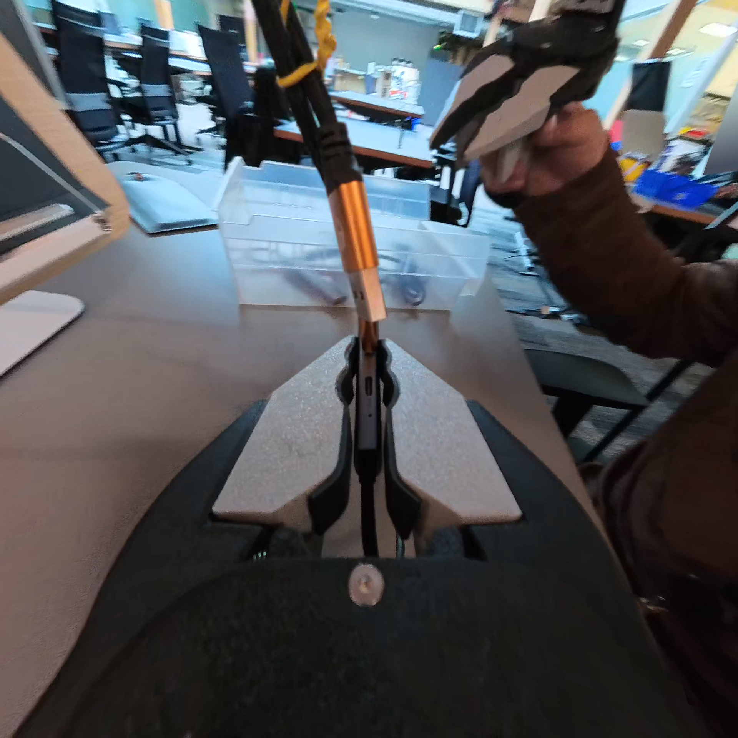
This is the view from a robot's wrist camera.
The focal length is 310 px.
- How far back from the lens is the orange metal shell at column 355, row 227?
- It's 95 mm away.
- Is the brown table at column 160, row 359 further away from the camera than the slim grey hub at column 368, row 407? (yes/no)
- Yes
- Would the brown sleeve at column 623, row 271 be farther from the viewpoint than the point at column 674, row 94? (yes/no)
- No
- Along the viewing direction, how far away is the point at column 681, row 576?
- 251 mm, roughly.
- How distant is the brown sleeve at column 623, row 271 from the slim grey hub at column 368, row 407?
- Approximately 413 mm.
- Could you estimate how far the point at column 102, row 188 is from the camera?
- I'd say 270 mm.
